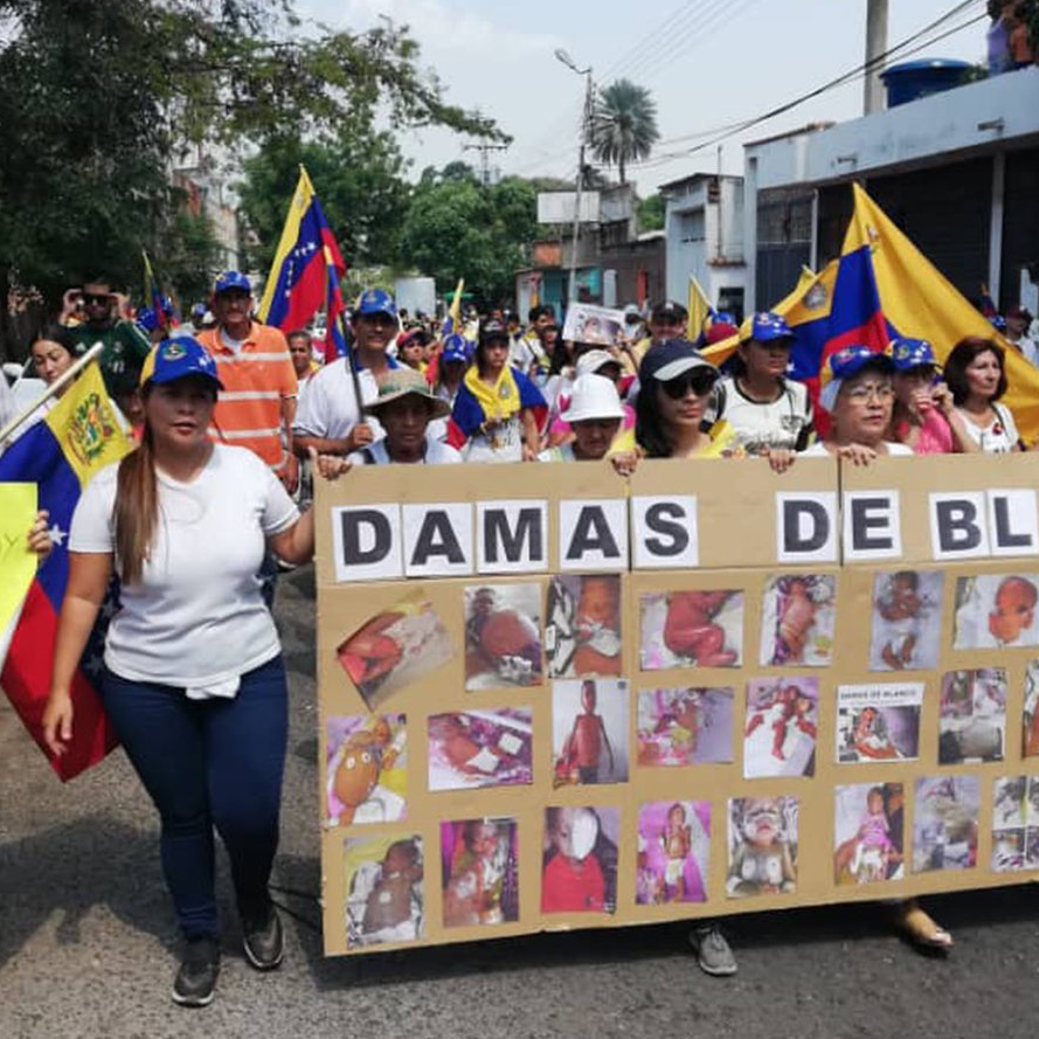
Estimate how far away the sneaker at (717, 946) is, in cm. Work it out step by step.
Edges: (704, 922), (722, 977)
Physical size parallel to the image plane ≈ 16.9 cm
Apparent size = sqrt((722 - 704)^2 + (977 - 922)^2) = 58 px
Focal length ≈ 1320 px
Distance from the camera = focal length * physical size / apparent size = 1320 * 16.9 / 58 = 384.6 cm
